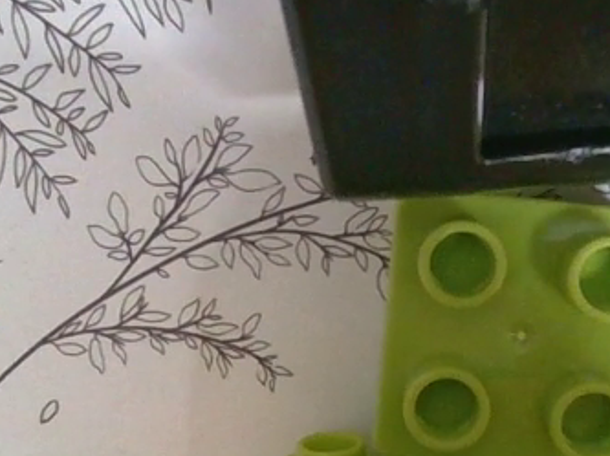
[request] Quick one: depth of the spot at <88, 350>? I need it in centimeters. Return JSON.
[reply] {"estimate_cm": 10.7}
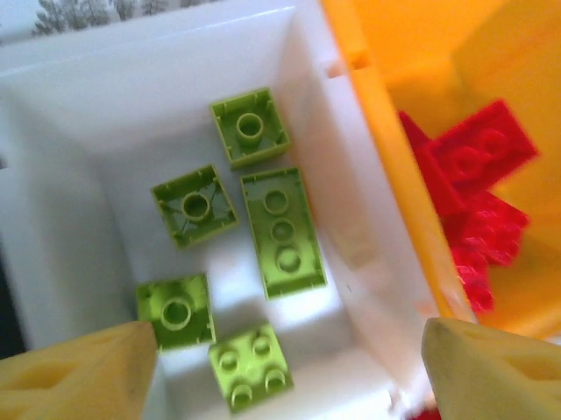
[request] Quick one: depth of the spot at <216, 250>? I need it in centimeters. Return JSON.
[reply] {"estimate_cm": 18.0}
